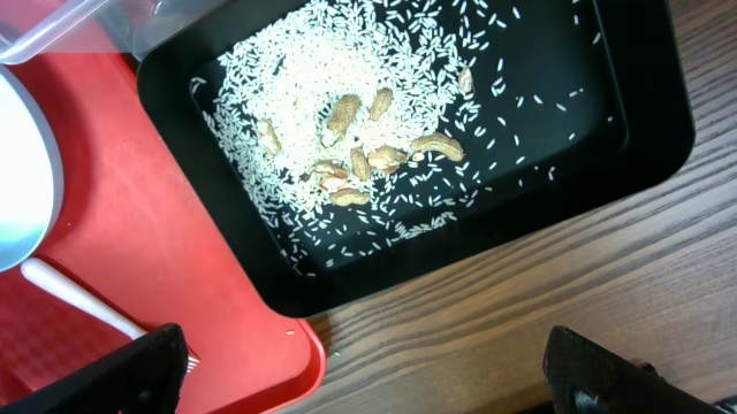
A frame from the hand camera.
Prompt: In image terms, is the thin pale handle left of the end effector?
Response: Yes

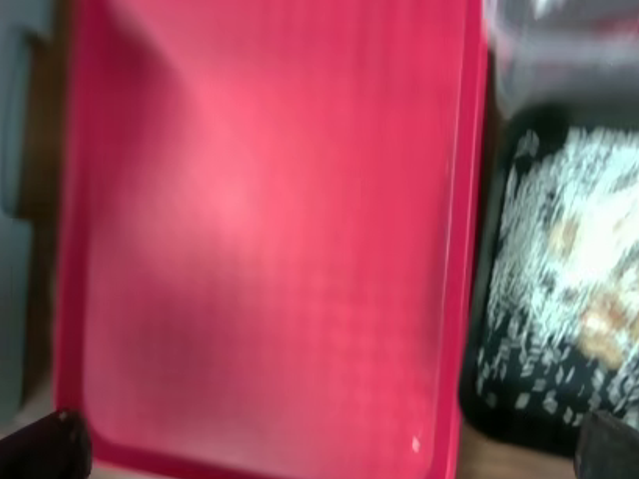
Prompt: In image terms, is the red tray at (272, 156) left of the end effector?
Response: Yes

